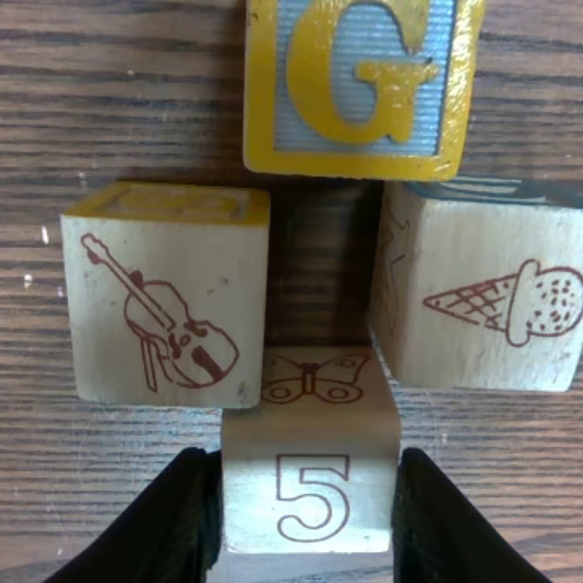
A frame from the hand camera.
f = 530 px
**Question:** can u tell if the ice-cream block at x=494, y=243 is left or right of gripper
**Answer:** From what I can see, right.

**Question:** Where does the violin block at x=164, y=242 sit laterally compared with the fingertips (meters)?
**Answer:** Around 0.017 m to the left.

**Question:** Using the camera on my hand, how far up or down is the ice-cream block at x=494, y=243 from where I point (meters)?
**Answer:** Roughly 0.045 m up.

